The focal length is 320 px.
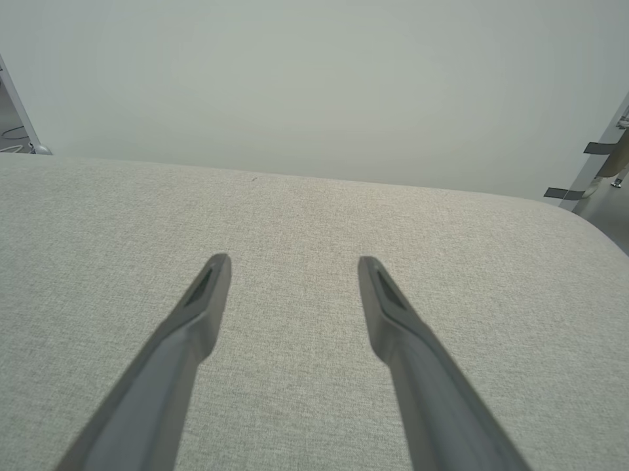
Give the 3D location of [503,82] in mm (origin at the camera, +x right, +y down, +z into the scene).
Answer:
(298, -244, 530)

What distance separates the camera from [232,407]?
0.20 m

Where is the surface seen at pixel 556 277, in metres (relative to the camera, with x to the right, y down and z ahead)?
(0.233, 0.040, 0.329)

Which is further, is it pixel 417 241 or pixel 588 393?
pixel 417 241

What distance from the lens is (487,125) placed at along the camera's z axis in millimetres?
578

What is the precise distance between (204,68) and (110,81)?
0.706ft

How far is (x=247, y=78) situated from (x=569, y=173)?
0.61 metres

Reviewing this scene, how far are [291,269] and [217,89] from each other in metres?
0.46

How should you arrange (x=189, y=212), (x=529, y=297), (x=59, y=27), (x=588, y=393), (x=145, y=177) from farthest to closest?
(x=59, y=27)
(x=145, y=177)
(x=189, y=212)
(x=529, y=297)
(x=588, y=393)

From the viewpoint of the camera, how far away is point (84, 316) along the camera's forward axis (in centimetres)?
23.0

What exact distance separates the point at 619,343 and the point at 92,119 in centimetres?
91.2

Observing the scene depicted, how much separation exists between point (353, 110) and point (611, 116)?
412 mm

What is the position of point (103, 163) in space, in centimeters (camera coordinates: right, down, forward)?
(-31.3, -10.8, 44.8)

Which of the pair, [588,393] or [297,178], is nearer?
[588,393]

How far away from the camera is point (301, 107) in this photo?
0.59 metres

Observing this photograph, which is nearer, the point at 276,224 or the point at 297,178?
the point at 276,224

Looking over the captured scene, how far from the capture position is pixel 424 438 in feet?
0.20

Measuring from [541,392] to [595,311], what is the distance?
121mm

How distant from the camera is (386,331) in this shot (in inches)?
3.32

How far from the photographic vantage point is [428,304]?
27.9 cm

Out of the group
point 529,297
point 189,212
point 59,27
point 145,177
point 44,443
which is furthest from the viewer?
point 59,27

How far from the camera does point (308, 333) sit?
0.24 metres

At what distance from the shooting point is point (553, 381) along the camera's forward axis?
23.7 centimetres
